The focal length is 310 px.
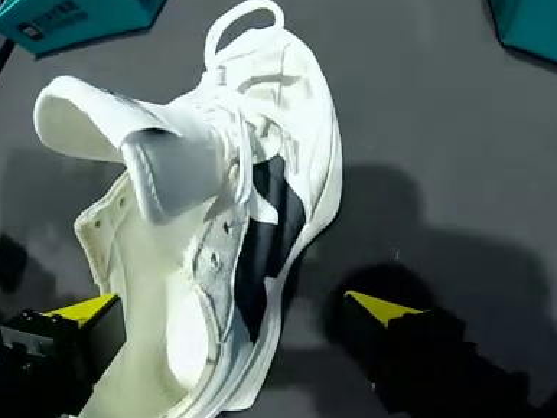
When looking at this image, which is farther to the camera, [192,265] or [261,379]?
[261,379]

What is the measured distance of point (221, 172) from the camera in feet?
0.381

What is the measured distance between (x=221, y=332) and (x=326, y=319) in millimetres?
99

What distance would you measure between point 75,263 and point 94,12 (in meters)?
0.319

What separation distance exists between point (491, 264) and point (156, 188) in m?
0.209

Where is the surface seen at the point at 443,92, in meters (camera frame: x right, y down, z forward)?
(0.133, -0.086, 0.203)

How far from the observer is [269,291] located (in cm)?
16.9

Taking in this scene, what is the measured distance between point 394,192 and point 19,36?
2.101 feet

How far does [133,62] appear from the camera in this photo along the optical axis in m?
0.308

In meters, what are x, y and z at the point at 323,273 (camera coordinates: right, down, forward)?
(0.032, 0.044, 0.205)

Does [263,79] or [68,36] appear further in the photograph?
[68,36]

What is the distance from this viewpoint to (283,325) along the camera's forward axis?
0.205 m

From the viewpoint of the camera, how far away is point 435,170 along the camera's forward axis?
0.196 metres

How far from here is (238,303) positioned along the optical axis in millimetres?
135

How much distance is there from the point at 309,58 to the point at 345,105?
54mm

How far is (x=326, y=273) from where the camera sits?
0.670 feet

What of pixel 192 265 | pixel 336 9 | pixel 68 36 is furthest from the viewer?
pixel 68 36

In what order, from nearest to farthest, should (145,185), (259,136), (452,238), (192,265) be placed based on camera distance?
(145,185) < (192,265) < (259,136) < (452,238)

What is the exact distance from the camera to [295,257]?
0.633 ft

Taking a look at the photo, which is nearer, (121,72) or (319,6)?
(319,6)

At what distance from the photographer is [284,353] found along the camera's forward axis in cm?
20.0

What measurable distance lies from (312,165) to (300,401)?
0.163 metres

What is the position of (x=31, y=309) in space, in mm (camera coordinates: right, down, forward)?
(-310, 139, 283)
